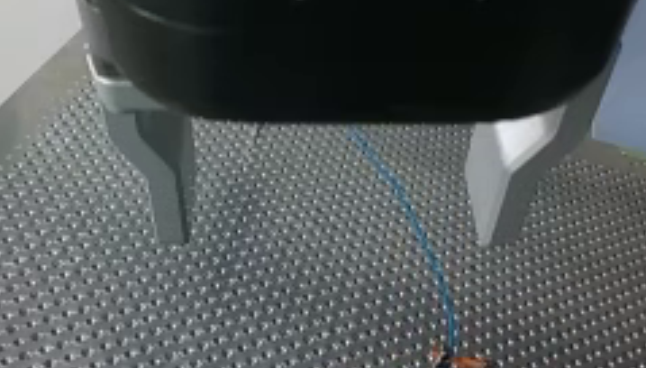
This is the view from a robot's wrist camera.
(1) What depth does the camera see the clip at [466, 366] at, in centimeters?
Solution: ~48 cm
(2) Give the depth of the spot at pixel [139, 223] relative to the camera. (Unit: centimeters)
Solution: ~75 cm
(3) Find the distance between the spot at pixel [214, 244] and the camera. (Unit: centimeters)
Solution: ~75 cm
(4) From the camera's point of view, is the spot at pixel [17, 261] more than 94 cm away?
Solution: no
